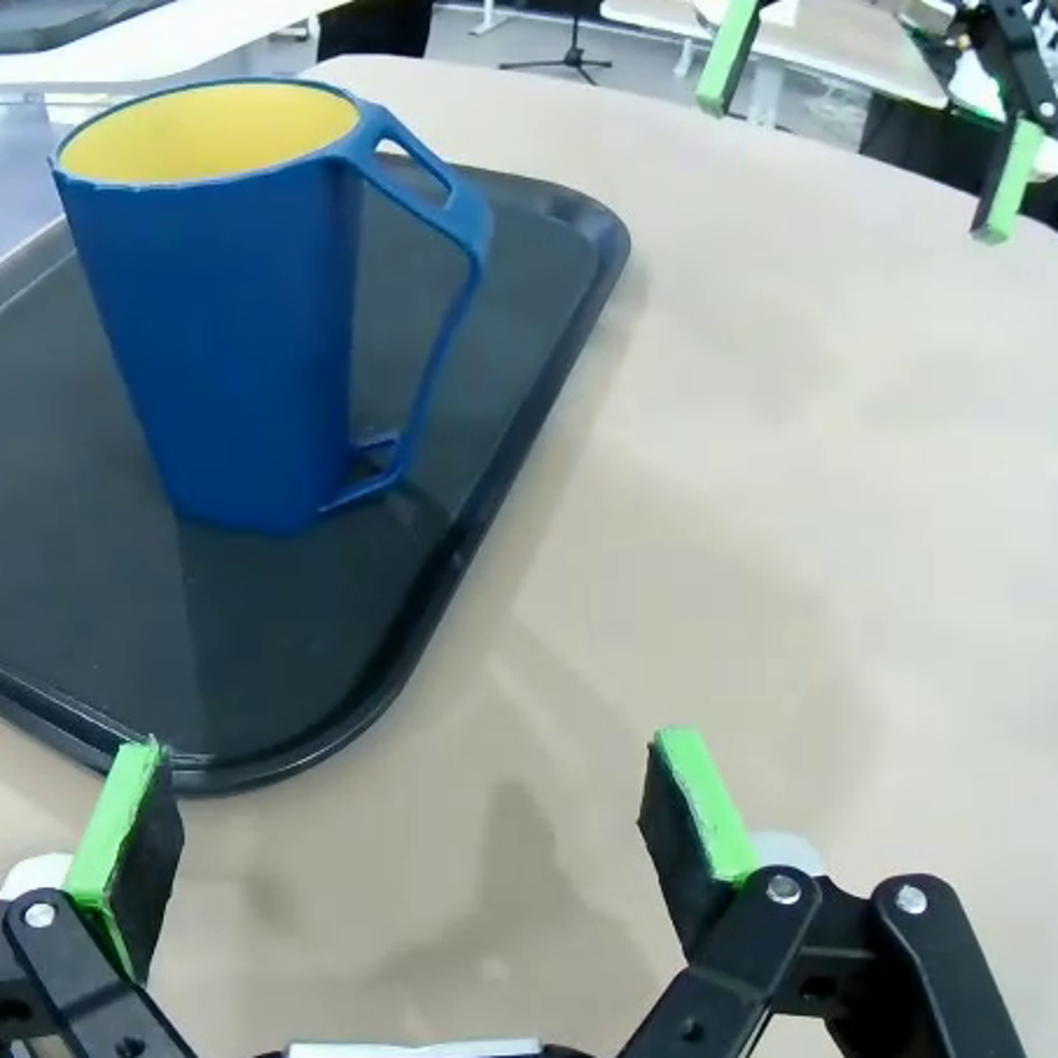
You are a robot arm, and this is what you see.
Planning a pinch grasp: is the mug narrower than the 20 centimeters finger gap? yes
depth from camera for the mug approximately 18.8 centimeters
